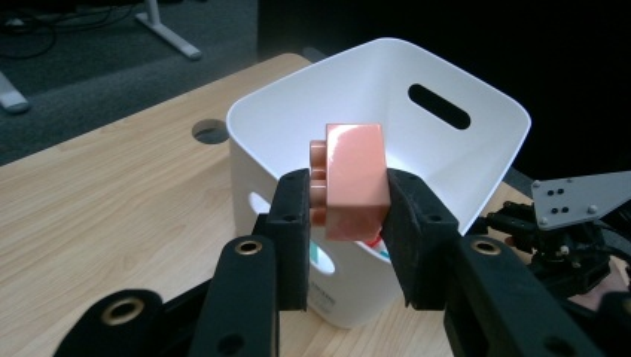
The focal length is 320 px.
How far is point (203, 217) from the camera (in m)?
0.338
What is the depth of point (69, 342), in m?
0.049
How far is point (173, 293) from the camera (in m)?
0.284
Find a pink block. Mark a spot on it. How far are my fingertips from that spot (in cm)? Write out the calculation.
Where the fingertips would meet: pixel (343, 200), depth ≈ 11.4 cm
Pink block: pixel (348, 174), depth ≈ 10.7 cm
Ahead = object depth - fingertip depth = 10.7 - 11.4 = -0.7 cm
Right of the fingertips ≈ 0.1 cm
Down from the fingertips ≈ -0.9 cm
Total distance = √(ahead² + right² + down²) = √((-0.7)² + 0.1² + (-0.9)²) = 1.1 cm
